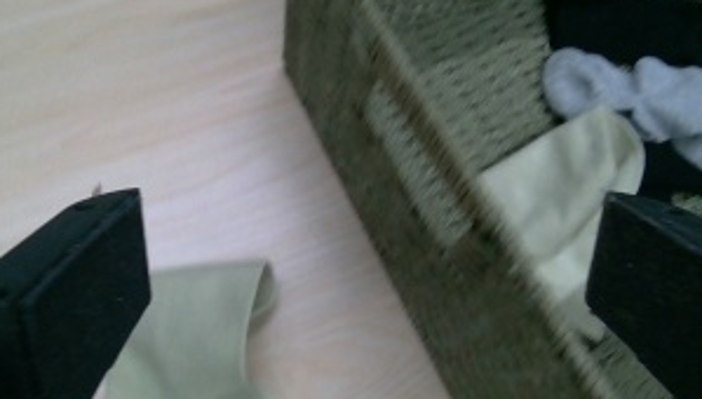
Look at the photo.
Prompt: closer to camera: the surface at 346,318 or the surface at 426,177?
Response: the surface at 426,177

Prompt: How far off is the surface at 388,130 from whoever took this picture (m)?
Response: 0.233 meters

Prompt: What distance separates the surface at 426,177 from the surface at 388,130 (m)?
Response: 0.031 meters

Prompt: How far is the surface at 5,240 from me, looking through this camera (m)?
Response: 0.262 meters

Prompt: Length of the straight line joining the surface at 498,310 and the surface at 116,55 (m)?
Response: 0.276 meters

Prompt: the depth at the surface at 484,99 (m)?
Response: 0.351 meters

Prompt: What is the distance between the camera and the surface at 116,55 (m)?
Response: 0.321 meters

